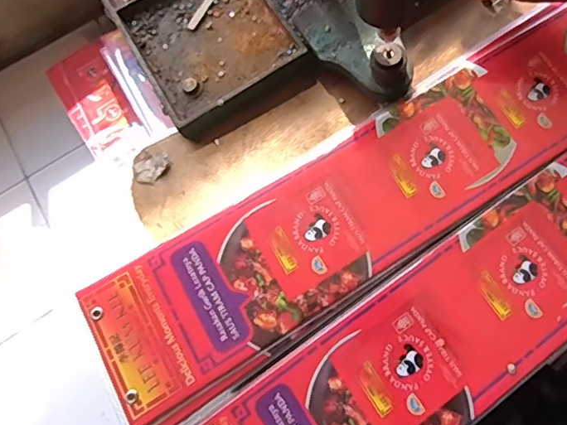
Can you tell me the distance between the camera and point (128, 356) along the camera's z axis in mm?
406

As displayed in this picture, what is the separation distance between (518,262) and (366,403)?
153 mm

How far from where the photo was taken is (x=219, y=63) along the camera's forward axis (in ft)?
1.545

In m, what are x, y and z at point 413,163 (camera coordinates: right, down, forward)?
(0.107, -0.040, 0.408)

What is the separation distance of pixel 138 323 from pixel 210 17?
0.276 metres

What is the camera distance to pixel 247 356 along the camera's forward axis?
395 millimetres

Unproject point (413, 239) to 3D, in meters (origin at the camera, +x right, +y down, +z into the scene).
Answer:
(0.102, 0.020, 0.395)

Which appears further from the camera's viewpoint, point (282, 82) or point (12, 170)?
point (12, 170)

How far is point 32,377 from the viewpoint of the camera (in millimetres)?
1277

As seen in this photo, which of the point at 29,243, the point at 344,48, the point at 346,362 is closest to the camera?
the point at 346,362

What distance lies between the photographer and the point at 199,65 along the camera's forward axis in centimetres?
47.5

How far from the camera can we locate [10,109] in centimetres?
149.1

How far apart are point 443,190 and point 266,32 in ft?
0.722

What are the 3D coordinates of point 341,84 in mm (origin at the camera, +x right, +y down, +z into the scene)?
(55, -119, 460)

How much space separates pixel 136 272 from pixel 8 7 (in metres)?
1.219

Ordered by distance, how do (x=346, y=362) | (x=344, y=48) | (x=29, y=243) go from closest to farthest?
(x=346, y=362) → (x=344, y=48) → (x=29, y=243)

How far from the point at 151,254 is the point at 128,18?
23.4cm

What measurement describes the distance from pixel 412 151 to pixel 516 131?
0.296 ft

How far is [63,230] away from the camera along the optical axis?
132.0 cm

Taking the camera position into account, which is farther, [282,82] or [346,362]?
[282,82]

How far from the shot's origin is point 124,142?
1.161 m

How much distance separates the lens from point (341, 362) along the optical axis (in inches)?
15.33
